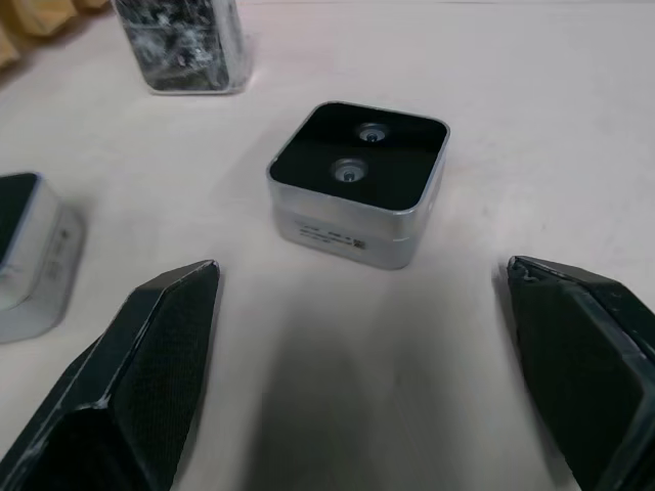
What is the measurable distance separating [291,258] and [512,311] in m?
0.06

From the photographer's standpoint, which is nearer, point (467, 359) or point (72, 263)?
point (467, 359)

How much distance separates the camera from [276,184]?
105 mm

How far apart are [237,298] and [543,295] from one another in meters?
0.07

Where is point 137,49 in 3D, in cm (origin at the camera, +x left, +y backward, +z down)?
(7.6, -16.4, -8.0)

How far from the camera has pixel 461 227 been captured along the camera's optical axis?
0.389 feet

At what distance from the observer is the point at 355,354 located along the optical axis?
0.10 m

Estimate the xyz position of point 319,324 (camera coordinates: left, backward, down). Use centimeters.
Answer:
(0.1, -10.0, 2.0)

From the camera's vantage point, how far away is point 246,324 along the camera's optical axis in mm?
101

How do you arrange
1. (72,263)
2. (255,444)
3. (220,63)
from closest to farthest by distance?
(255,444)
(72,263)
(220,63)

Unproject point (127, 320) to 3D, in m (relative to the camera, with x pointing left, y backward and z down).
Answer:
(0.032, -0.065, 0.012)

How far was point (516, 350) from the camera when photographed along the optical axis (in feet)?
0.30

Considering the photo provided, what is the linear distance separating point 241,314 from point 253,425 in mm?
28

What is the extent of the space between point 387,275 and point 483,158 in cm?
6.1

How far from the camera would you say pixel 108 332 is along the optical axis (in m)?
0.06

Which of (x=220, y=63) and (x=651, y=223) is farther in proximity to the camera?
(x=220, y=63)

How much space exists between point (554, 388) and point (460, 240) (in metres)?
0.05

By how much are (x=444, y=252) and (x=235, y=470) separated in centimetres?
7.5

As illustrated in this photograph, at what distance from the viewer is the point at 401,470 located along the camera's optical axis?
0.257ft

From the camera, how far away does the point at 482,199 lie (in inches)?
4.93

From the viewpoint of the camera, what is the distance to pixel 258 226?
123mm

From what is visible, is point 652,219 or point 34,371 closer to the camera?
point 34,371

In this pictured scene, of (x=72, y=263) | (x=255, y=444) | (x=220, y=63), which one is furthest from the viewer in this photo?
(x=220, y=63)
